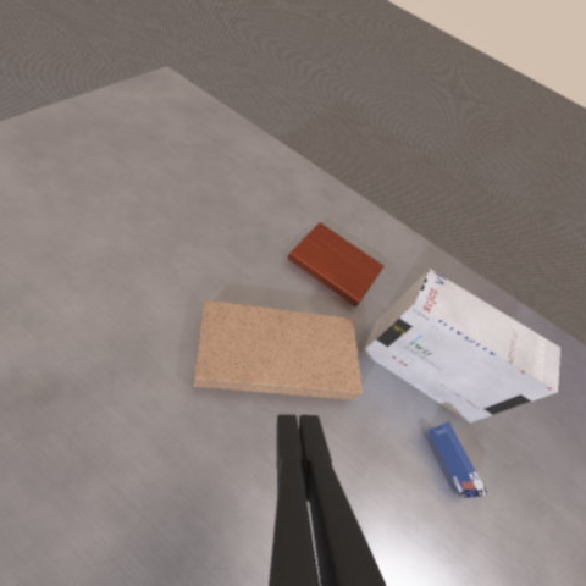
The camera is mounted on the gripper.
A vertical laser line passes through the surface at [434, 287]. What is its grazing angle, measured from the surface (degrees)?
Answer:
approx. 90°
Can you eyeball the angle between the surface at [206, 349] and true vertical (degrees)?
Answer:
approx. 90°
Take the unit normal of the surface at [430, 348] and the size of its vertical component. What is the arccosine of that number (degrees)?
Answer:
approx. 90°
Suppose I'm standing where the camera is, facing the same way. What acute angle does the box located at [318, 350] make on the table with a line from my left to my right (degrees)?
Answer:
approx. 2°
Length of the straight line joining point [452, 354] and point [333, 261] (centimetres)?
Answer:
approx. 15.1 cm
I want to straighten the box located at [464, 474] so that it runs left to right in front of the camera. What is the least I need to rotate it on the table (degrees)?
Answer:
approx. 70°
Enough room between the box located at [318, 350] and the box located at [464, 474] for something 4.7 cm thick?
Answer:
yes
